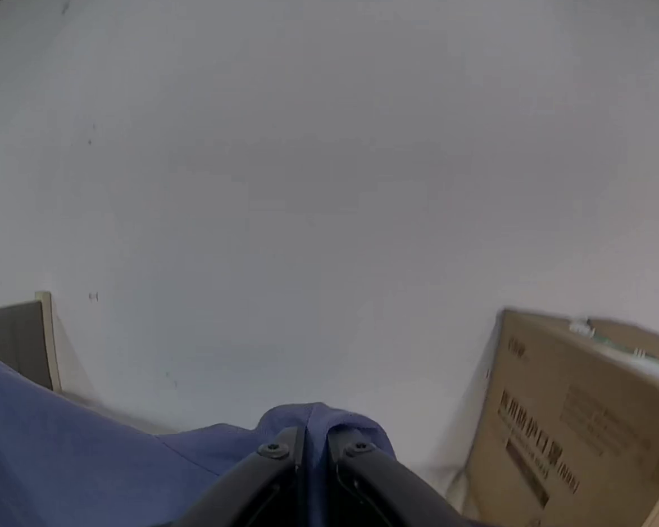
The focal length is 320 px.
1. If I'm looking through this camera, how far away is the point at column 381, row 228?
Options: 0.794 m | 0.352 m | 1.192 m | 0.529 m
0.794 m
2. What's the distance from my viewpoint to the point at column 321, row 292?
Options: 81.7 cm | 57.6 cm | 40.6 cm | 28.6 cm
81.7 cm
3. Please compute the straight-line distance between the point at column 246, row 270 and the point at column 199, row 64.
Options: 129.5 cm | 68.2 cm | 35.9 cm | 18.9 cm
68.2 cm
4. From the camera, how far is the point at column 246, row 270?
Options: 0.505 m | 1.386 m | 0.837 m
0.837 m
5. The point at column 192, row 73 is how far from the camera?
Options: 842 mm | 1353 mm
842 mm
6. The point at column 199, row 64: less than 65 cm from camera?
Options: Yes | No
No
